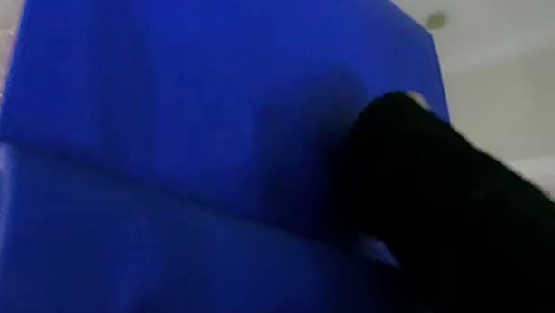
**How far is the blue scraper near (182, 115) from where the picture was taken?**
Close to 3.3 inches.

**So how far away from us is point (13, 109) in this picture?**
The depth is 2.5 inches.

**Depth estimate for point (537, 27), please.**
I'd estimate 7.0 inches.

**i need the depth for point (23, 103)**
Close to 2.6 inches.

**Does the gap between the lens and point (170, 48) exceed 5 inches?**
no

